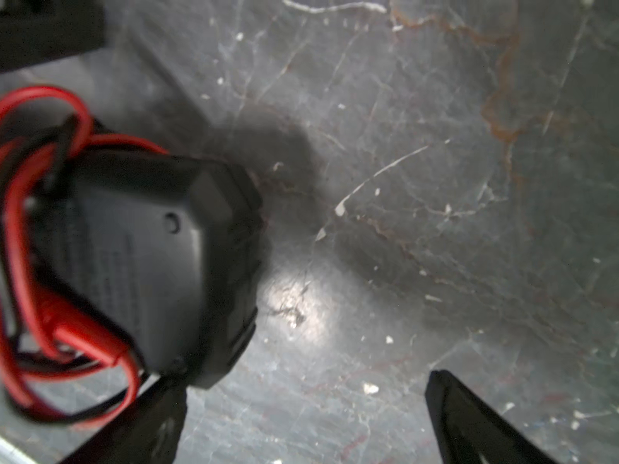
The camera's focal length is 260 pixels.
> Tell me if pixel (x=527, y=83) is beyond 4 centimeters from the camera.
yes
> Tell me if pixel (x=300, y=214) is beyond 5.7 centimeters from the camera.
yes
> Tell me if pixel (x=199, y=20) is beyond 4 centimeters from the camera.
yes
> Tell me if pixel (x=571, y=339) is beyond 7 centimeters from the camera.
yes
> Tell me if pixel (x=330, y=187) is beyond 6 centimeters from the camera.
yes
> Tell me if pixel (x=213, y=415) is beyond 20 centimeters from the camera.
no
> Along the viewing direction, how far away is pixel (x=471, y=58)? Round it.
8 centimeters
